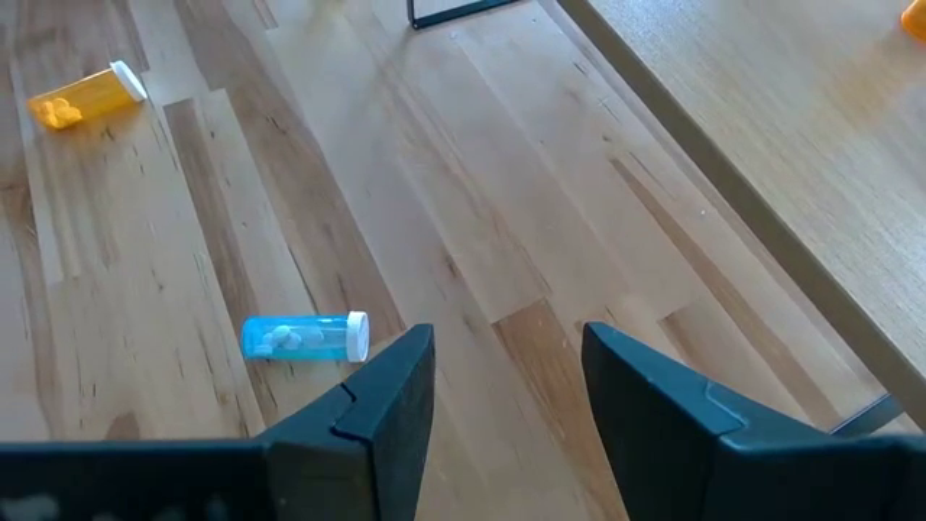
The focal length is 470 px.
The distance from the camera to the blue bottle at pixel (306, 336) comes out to 9.7 in.
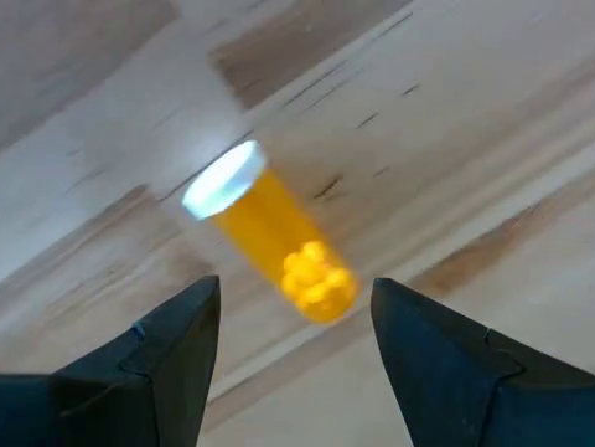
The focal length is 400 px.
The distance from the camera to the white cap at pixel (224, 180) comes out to 5.0 in.
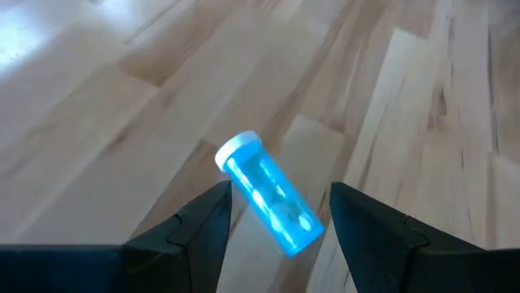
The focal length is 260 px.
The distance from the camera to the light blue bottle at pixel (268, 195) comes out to 5.2 in.
